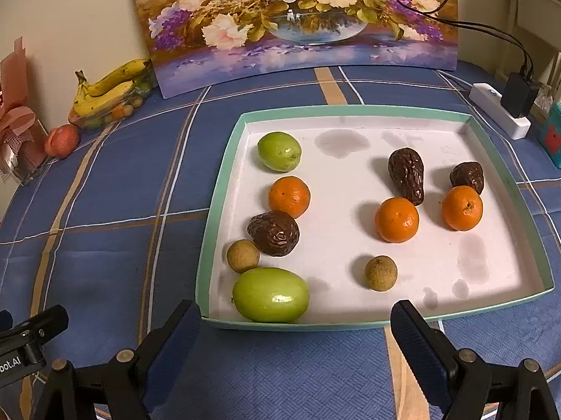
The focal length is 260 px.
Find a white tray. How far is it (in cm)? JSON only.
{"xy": [495, 265], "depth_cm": 17.5}
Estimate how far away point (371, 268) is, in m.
0.172
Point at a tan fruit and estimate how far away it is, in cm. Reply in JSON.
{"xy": [379, 270], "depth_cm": 16.7}
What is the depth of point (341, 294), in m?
0.183
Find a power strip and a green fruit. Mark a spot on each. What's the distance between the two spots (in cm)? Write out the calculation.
Power strip: at (482, 93), depth ≈ 28.3 cm
Green fruit: at (266, 295), depth ≈ 15.5 cm
Difference in the image plane ≈ 41.3 cm
Depth difference = 28.3 - 15.5 = 12.8 cm
Distance = √(difference in the image plane² + depth difference²) = √(41.3² + 12.8²) = 43.2 cm
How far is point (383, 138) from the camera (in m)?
0.263
